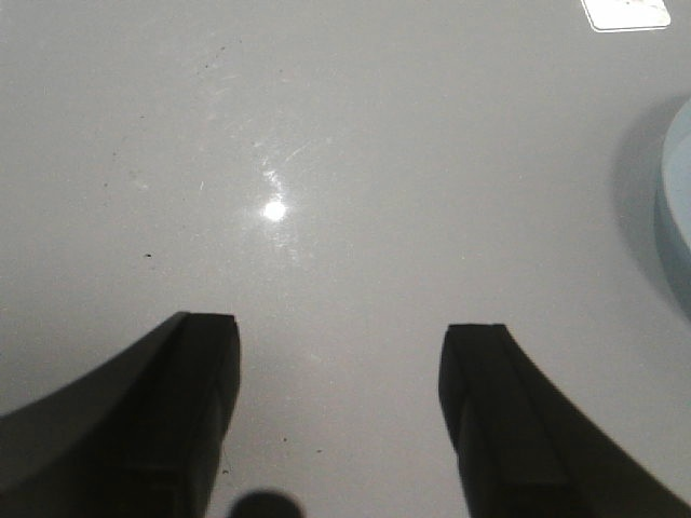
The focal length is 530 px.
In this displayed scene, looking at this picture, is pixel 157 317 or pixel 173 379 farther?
pixel 157 317

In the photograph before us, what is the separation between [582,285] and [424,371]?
0.311 ft

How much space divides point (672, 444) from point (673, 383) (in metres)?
0.028

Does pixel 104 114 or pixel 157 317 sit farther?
pixel 104 114

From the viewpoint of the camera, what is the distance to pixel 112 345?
0.256 m

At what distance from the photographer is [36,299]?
0.878ft

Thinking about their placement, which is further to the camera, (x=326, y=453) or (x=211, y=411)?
(x=326, y=453)

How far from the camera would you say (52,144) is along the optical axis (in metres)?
0.314

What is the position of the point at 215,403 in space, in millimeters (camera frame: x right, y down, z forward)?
(-22, 29, 90)

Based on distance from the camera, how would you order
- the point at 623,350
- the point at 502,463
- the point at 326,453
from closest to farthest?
the point at 502,463 < the point at 326,453 < the point at 623,350

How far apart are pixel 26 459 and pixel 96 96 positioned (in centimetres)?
31.1

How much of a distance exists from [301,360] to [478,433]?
0.583ft

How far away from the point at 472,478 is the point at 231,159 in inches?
9.95

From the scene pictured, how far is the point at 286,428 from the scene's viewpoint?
0.238 m

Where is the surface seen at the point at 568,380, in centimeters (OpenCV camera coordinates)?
(10.4, 6.8, 25.1)

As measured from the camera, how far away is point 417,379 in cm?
24.9

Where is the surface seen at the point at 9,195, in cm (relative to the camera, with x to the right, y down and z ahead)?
(-18.7, -2.2, 29.7)

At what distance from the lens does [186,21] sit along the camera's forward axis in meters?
0.364

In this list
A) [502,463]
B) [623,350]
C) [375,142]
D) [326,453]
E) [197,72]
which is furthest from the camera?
[197,72]

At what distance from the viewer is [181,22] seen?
36.4 centimetres

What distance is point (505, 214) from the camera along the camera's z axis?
291 millimetres

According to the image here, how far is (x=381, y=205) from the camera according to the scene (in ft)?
0.964

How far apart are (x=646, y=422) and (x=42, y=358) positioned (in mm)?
281
